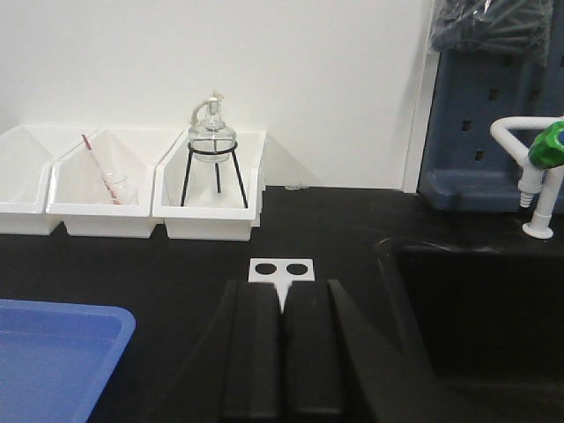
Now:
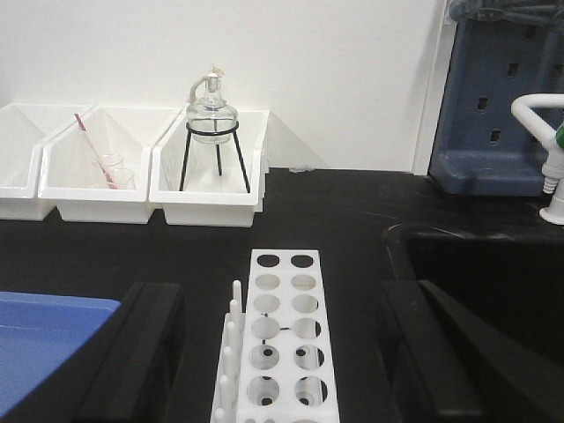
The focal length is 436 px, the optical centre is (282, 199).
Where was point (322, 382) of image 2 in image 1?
hidden
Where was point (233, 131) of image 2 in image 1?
[231, 151]
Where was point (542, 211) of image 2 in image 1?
[525, 225]
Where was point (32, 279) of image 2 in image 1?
[40, 290]
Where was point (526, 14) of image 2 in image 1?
[503, 44]
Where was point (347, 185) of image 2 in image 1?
[340, 202]
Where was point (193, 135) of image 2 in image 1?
[194, 154]
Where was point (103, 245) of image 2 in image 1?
[108, 258]
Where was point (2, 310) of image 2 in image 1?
[13, 317]
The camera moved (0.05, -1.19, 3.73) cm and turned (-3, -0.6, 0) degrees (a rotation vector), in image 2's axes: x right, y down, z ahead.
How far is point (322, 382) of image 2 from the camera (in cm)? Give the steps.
Match in image 1: hidden, so can't triangulate
Depth ≈ 32.0 cm
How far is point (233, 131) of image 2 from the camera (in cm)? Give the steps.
Match in image 1: (231, 151)
Lens distortion: small
Corrected for the turn = (231, 151) rotated by (3, 0.6, 0) degrees = (235, 128)
Shift in y = 128 - 131 = -3 px, too small to triangulate
Depth ≈ 66.3 cm
